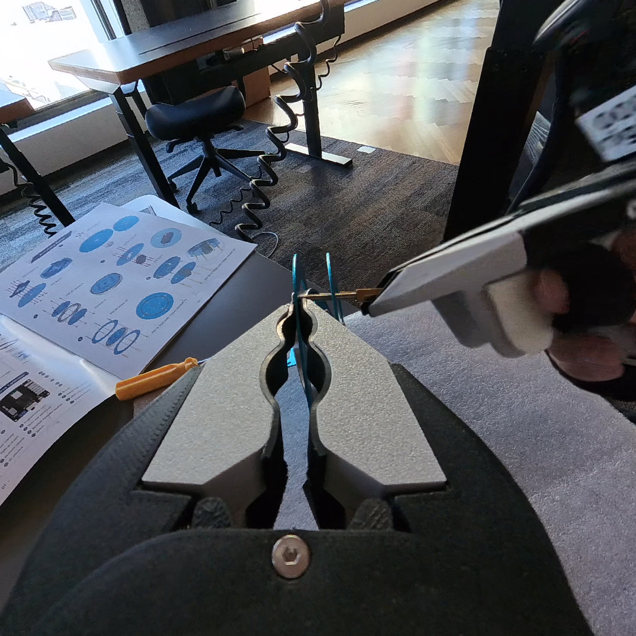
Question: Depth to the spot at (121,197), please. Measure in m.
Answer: It's roughly 2.172 m from the lens.

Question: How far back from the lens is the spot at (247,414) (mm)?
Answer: 78 mm or so.

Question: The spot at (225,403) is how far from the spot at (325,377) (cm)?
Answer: Approximately 3.0 cm.

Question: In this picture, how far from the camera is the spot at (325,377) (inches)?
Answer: It's 3.7 in away.

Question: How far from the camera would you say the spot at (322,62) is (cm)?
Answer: The camera is 368.6 cm from the spot at (322,62).

